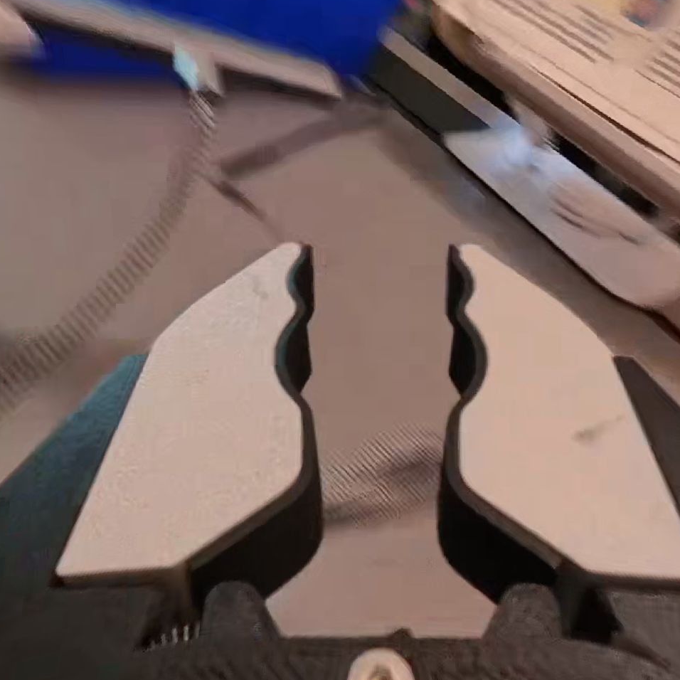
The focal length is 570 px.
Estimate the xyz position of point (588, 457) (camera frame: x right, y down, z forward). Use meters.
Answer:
(0.034, 0.015, 0.075)

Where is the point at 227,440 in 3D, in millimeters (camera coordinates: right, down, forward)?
(-15, 13, 81)

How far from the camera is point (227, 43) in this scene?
0.588 ft

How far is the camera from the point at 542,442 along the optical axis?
7.8 centimetres

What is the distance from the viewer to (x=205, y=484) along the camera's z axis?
0.248ft

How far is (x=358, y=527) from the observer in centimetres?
22.6

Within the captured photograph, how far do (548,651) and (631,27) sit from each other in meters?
0.410

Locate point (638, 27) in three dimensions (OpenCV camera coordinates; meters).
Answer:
(0.197, -0.205, 0.342)

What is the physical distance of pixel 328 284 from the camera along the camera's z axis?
0.315m

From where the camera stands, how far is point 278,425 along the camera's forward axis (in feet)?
0.271

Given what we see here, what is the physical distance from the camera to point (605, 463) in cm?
7.5

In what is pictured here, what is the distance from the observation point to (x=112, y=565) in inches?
2.68

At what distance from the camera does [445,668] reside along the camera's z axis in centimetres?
5.4
